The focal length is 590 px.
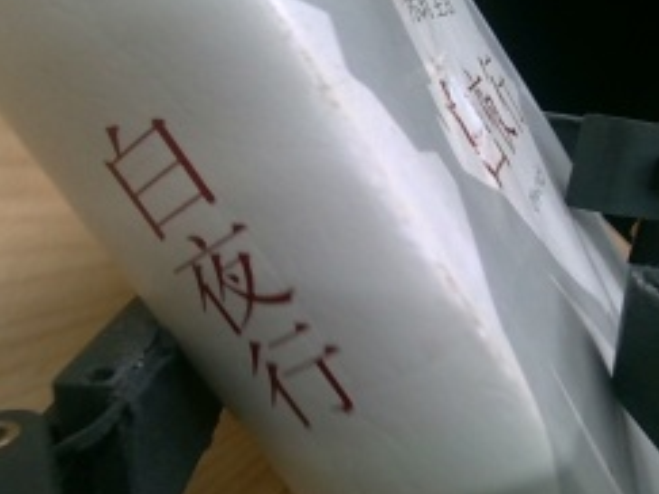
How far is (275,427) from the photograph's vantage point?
2.93 inches

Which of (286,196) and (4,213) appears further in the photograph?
(4,213)

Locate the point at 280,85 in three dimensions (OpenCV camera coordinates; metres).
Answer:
(-0.005, -0.017, 0.062)

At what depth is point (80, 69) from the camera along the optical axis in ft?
0.214

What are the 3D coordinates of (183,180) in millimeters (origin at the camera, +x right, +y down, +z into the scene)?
(-16, -7, 66)

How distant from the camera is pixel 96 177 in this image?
2.77 inches

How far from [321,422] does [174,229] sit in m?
0.028

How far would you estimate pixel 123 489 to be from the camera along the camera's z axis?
0.066 m

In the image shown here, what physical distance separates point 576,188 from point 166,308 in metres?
0.104

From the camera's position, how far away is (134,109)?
65 millimetres

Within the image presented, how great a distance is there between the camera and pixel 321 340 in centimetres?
6.6

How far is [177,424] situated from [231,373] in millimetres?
10

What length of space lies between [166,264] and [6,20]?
0.102 ft

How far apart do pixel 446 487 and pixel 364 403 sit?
0.045 ft

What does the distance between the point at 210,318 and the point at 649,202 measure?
115 mm

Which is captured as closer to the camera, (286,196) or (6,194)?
(286,196)

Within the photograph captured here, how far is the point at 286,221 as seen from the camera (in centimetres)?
6.4

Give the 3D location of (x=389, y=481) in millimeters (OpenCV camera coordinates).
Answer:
(7, 28, 69)

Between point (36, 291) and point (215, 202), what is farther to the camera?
point (36, 291)

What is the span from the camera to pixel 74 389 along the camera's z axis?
0.066 metres

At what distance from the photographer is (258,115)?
6.2 cm
